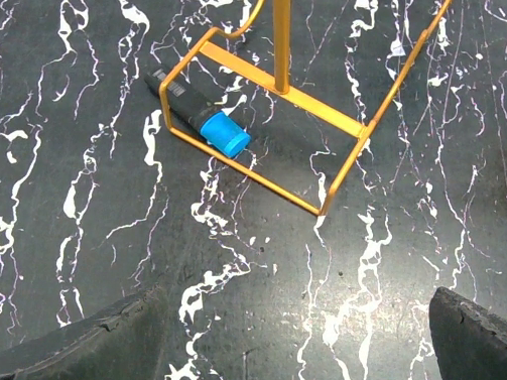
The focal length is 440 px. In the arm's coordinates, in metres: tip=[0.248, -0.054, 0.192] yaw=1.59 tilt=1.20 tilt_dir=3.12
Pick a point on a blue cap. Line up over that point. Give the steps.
Blue cap: at (222, 131)
Spot straight below the gripper: (279, 346)
Offset right in the image ~ -0.050 m
Offset up in the image ~ 0.167 m
Image right, in the arm's axes = (cos(yaw), sin(yaw)) = (cos(1.59), sin(1.59)) = (-0.019, 1.000)
Image up, in the arm's axes = (-sin(yaw), cos(yaw)) = (-1.000, -0.019)
Move = offset right * image right + offset up * image up = -0.050 * (-0.019, 1.000) + 0.167 * (-1.000, -0.019) = (-0.166, -0.053) m
Goal = tip + move = (0.248, -0.054) + (-0.166, -0.053) = (0.082, -0.107) m
Distance to move = sqrt((-0.166)**2 + (-0.053)**2) = 0.174 m
Lined up to begin with (within 0.02 m)? 0.174 >= 0.02, so no
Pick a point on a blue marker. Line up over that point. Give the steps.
Blue marker: at (201, 113)
Spot straight below the gripper: (279, 346)
Offset right in the image ~ -0.068 m
Offset up in the image ~ 0.182 m
Image right, in the arm's axes = (cos(yaw), sin(yaw)) = (cos(1.59), sin(1.59)) = (-0.019, 1.000)
Image up, in the arm's axes = (-sin(yaw), cos(yaw)) = (-1.000, -0.019)
Move = offset right * image right + offset up * image up = -0.068 * (-0.019, 1.000) + 0.182 * (-1.000, -0.019) = (-0.181, -0.071) m
Goal = tip + move = (0.248, -0.054) + (-0.181, -0.071) = (0.067, -0.125) m
Distance to move = sqrt((-0.181)**2 + (-0.071)**2) = 0.194 m
Lined up to begin with (within 0.02 m)? 0.194 >= 0.02, so no
